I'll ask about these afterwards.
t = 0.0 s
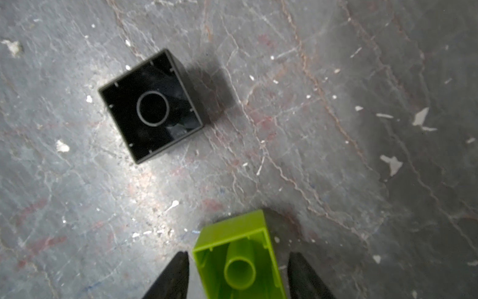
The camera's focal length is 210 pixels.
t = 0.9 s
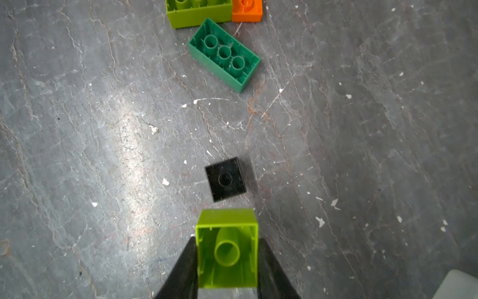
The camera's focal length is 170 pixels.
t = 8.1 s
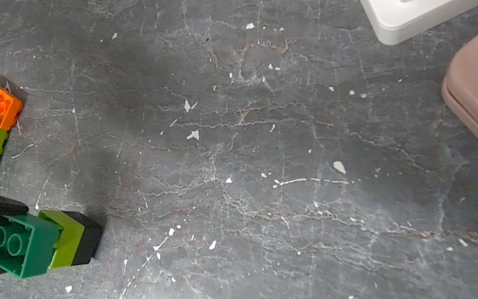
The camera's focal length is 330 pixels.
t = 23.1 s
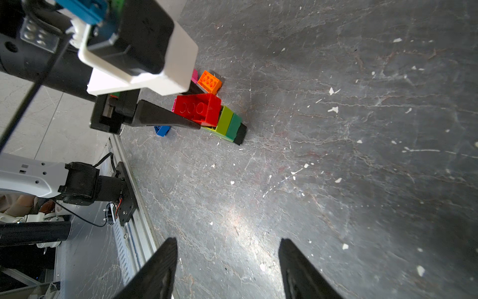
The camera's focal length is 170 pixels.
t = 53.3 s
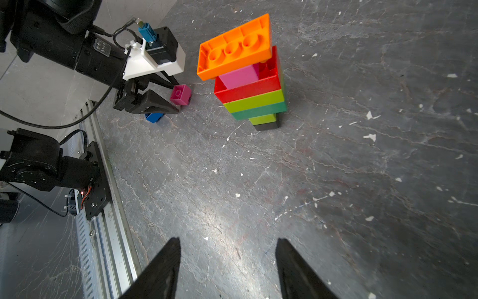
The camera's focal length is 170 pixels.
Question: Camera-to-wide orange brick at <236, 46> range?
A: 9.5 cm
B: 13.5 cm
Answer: B: 13.5 cm

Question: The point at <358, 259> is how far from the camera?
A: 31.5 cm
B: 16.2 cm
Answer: B: 16.2 cm

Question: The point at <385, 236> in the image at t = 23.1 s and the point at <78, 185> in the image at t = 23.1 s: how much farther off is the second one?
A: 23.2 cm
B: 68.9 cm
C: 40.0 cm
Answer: A: 23.2 cm

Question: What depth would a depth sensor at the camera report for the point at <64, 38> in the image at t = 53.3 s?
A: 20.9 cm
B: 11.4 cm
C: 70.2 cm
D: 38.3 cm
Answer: A: 20.9 cm

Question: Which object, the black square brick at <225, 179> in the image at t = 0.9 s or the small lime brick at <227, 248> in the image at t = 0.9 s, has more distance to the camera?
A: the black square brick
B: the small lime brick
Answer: A: the black square brick

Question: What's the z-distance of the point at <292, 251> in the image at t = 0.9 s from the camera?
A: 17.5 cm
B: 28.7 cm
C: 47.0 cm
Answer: A: 17.5 cm

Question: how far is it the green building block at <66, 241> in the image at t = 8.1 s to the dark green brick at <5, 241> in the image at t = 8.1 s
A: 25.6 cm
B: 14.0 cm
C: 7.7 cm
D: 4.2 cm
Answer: D: 4.2 cm

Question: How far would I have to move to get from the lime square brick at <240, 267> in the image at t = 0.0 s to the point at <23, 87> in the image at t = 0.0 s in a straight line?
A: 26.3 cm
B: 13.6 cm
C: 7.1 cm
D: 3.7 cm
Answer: B: 13.6 cm

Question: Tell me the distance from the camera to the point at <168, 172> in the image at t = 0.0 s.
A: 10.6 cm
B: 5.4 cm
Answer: A: 10.6 cm

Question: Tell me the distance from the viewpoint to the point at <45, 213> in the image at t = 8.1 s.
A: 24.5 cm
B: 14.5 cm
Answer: A: 24.5 cm

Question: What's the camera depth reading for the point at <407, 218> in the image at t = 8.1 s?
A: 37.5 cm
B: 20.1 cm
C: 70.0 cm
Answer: B: 20.1 cm

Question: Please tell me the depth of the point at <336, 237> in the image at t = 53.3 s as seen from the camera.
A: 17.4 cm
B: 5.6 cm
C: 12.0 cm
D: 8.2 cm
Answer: A: 17.4 cm

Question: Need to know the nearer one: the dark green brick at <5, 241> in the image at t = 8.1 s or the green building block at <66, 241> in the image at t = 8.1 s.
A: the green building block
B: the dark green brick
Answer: B: the dark green brick

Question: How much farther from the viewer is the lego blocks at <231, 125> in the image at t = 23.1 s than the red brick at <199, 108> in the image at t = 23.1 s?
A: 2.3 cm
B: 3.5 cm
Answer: B: 3.5 cm

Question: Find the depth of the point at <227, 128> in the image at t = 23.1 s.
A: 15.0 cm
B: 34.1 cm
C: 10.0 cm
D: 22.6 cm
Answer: D: 22.6 cm

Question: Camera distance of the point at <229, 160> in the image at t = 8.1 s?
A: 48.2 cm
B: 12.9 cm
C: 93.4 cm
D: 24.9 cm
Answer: D: 24.9 cm

